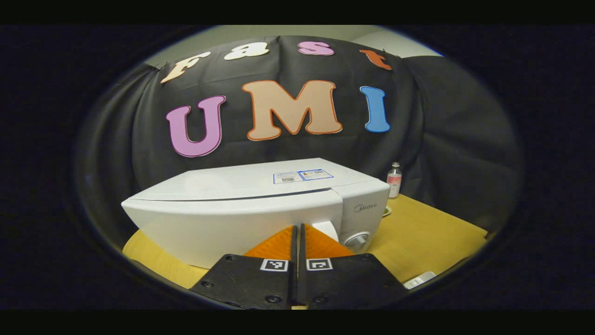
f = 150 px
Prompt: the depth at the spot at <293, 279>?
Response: Approximately 2.4 inches.

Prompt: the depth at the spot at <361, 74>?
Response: Approximately 18.9 inches.

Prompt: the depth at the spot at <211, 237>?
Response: Approximately 5.0 inches.

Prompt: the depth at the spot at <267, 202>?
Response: Approximately 5.5 inches.

